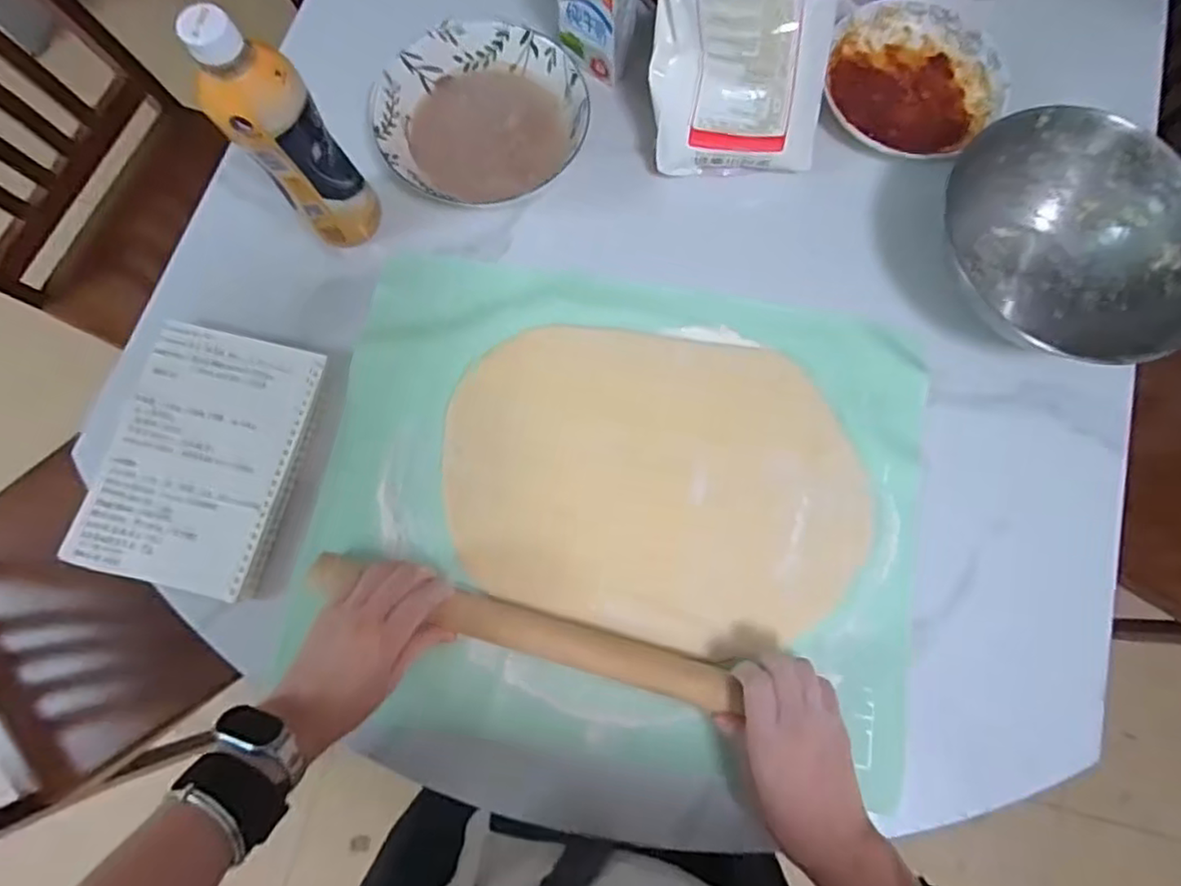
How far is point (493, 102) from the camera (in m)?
0.553
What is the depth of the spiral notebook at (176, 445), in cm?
50.8
